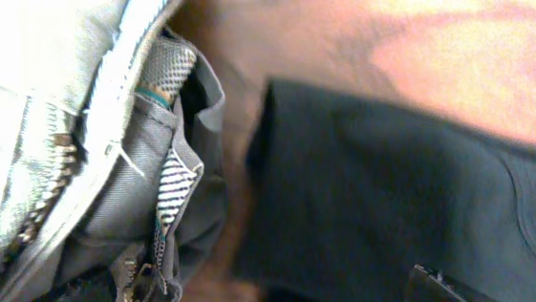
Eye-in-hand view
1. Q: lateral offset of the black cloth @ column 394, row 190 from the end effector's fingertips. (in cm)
6.0 cm to the right.
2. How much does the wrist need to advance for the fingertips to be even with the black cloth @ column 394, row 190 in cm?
5.0 cm.
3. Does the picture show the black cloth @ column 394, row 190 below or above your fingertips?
Above.
